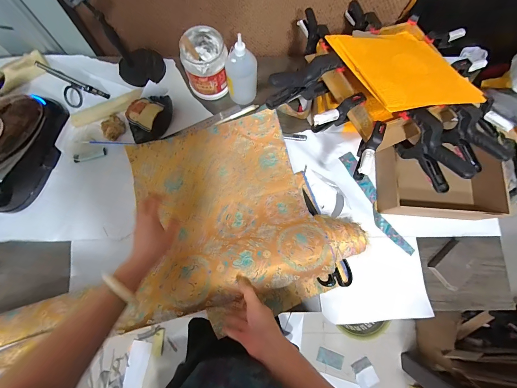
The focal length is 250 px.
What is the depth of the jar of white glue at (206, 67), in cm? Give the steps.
Opposite edges: (203, 25), (204, 99)
True size ≈ 19.0 cm
Size in pixels = √((204 − 203)² + (99 − 25)²) = 74 px
Distance = focal length × true size / size in pixels = 250 × 19.0 / 74 = 64.2 cm
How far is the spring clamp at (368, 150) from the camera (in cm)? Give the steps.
Opposite edges: (378, 120), (357, 180)
True size ≈ 11.5 cm
Size in pixels = √((378 − 357)² + (180 − 120)²) = 64 px
Distance = focal length × true size / size in pixels = 250 × 11.5 / 64 = 44.9 cm
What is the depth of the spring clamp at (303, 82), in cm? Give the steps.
Opposite edges: (266, 102), (344, 63)
True size ≈ 17.5 cm
Size in pixels = √((344 − 266)² + (102 − 63)²) = 87 px
Distance = focal length × true size / size in pixels = 250 × 17.5 / 87 = 50.3 cm
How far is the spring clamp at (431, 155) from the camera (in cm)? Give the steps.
Opposite edges: (412, 109), (467, 178)
True size ≈ 16.3 cm
Size in pixels = √((467 − 412)² + (178 − 109)²) = 88 px
Distance = focal length × true size / size in pixels = 250 × 16.3 / 88 = 46.3 cm
